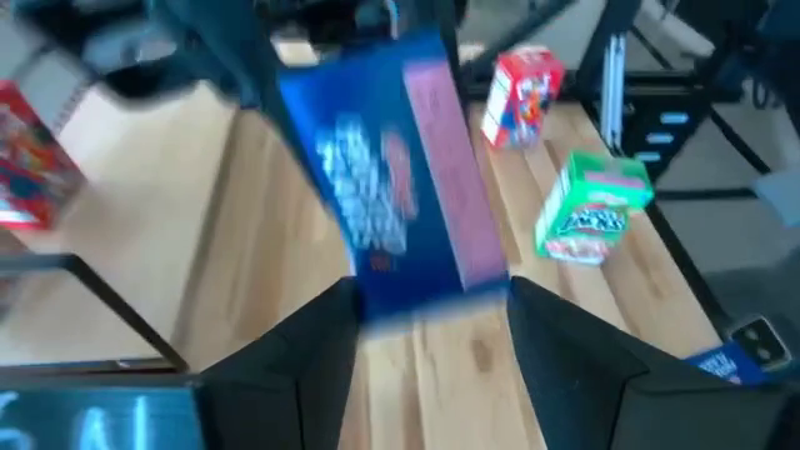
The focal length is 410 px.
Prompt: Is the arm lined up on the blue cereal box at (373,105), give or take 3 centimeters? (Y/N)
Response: N

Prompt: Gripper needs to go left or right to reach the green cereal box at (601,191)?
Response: Right

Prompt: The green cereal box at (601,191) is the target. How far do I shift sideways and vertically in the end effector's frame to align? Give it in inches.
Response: Right 6.6 inches / down 1.4 inches

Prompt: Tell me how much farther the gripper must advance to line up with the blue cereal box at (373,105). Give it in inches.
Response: About 0.4 inches

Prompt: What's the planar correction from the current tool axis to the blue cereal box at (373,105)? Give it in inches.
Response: Left 0.7 inches / up 2.0 inches

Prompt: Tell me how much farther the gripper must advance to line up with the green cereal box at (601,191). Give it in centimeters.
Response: About 25.3 centimeters

